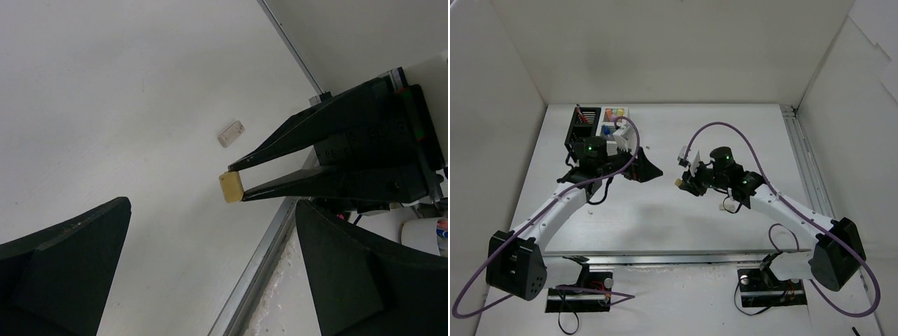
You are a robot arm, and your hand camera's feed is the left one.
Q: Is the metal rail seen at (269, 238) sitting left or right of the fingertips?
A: right
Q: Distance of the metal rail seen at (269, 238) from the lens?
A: 452 mm
